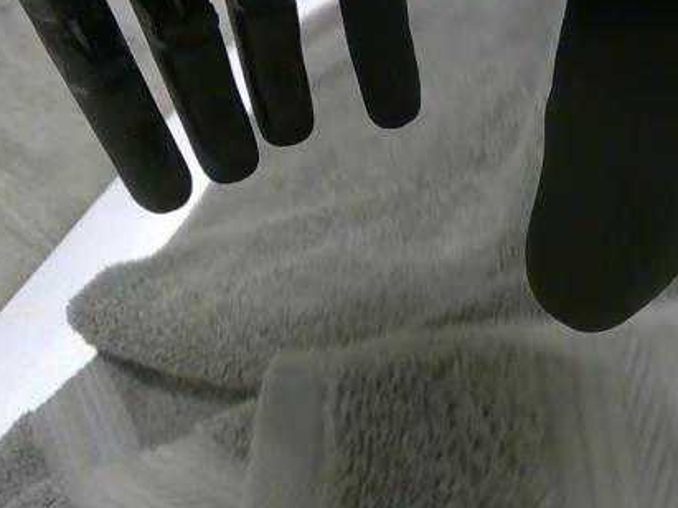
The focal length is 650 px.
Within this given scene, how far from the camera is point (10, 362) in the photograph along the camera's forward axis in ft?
1.605

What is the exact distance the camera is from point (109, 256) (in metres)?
0.523

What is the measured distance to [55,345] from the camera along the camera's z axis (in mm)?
471

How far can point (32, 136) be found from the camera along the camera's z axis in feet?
1.933

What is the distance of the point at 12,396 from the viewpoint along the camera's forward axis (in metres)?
0.454

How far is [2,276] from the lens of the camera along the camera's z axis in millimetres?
568

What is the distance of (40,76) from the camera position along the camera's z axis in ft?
1.953

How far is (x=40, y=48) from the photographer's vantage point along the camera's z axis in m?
0.596
